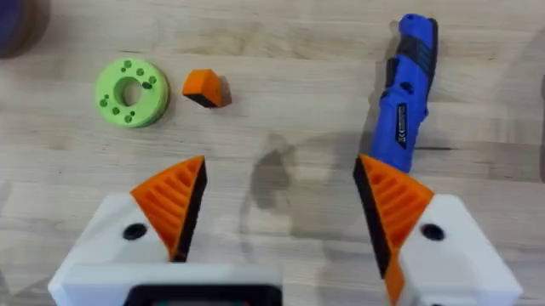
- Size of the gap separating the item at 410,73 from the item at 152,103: 25.4 cm
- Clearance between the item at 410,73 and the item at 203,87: 18.3 cm
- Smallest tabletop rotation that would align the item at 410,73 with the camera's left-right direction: 77°
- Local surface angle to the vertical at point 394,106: 66°
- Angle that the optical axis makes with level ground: 86°
